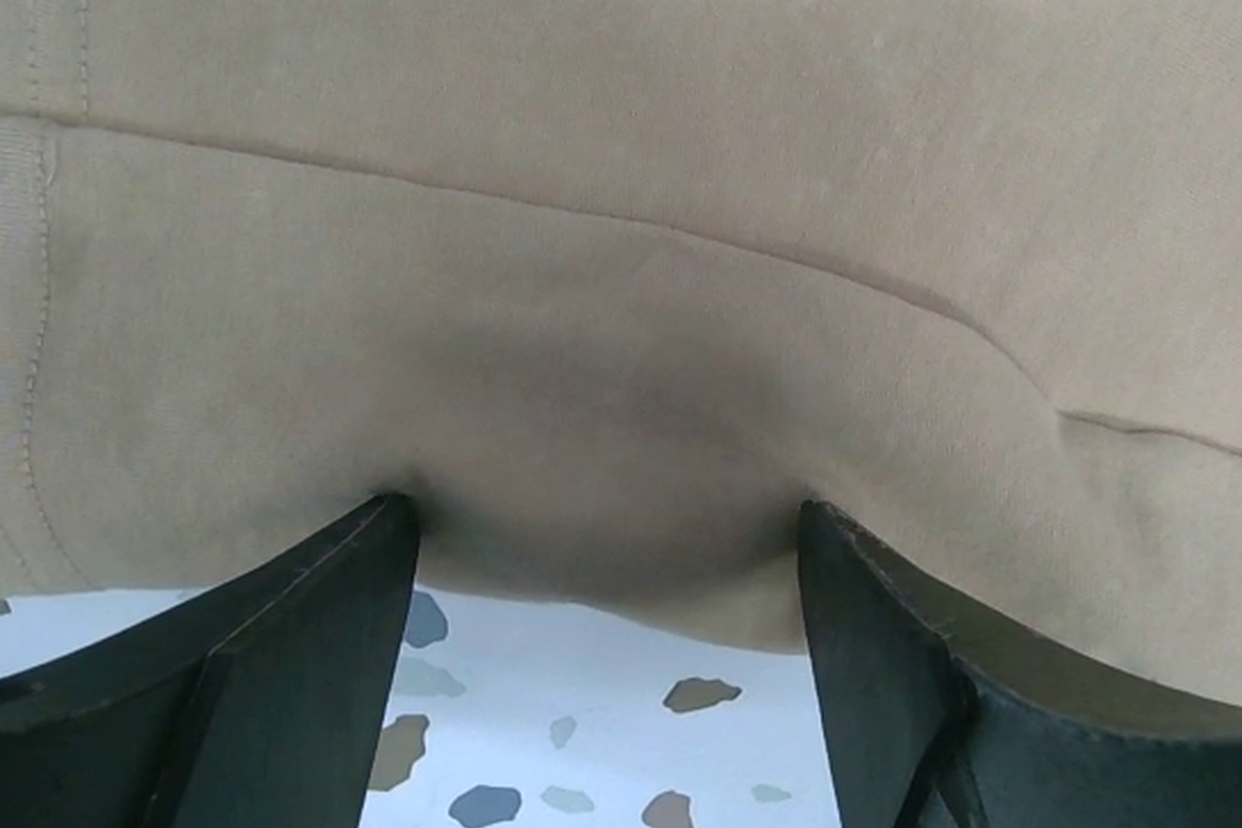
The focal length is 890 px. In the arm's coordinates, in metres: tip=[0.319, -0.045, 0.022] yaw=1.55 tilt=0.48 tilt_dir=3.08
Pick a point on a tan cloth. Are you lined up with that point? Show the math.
Tan cloth: pixel (610, 187)
Spot straight below the gripper: (605, 505)
Gap right in the image ≈ 0.001 m
Gap up in the image ≈ 0.053 m
Image right, in the arm's axes = (cos(yaw), sin(yaw)) = (cos(1.55), sin(1.55)) = (0.021, 1.000)
Image up, in the arm's axes = (-sin(yaw), cos(yaw)) = (-1.000, 0.021)
Move = gap right × image right + gap up × image up = 0.001 × (0.021, 1.000) + 0.053 × (-1.000, 0.021) = (-0.053, 0.002) m
Target = tip + move = (0.319, -0.045) + (-0.053, 0.002) = (0.266, -0.043) m
Distance to move = √((-0.053)² + 0.002²) = 0.053 m
Lined up (within 0.02 m)? 0.053 ≥ 0.02, so no
